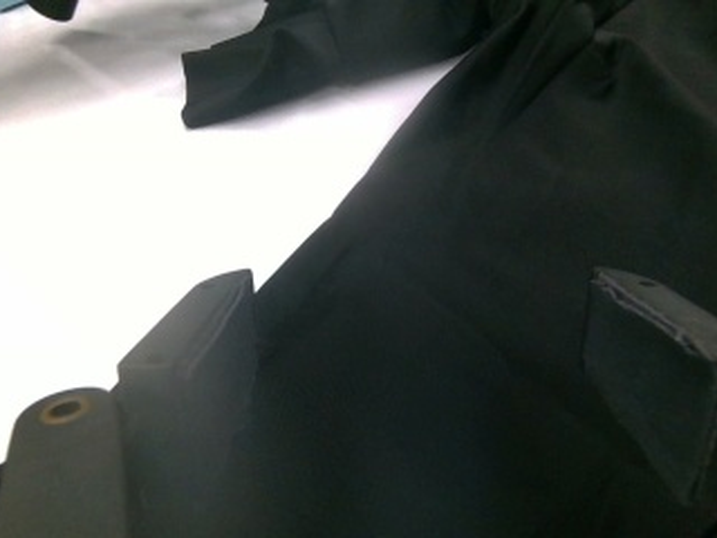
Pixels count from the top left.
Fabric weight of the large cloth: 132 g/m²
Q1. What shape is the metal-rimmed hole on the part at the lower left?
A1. It's round, and looks oval from this angle.

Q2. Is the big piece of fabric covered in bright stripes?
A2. No, it's plain.

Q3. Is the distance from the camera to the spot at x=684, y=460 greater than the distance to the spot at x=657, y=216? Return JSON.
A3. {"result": false}

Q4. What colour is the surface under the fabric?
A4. The surface under the fabric is white.

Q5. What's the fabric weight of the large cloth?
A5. The large cloth's fabric weight is 132 g/m².

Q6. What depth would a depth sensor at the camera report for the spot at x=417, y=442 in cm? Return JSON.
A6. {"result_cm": 12.7}

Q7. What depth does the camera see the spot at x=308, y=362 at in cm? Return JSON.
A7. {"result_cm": 14.2}

